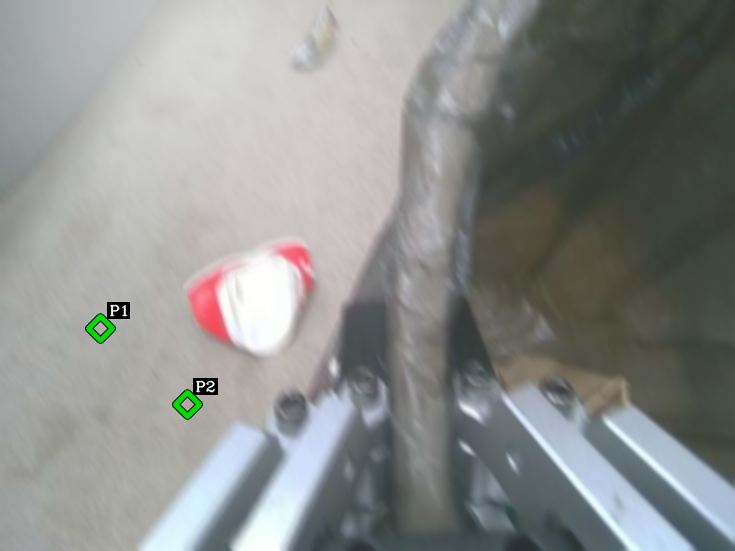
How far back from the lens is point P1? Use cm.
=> 46.1
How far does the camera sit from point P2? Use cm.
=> 42.5
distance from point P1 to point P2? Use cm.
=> 14.3
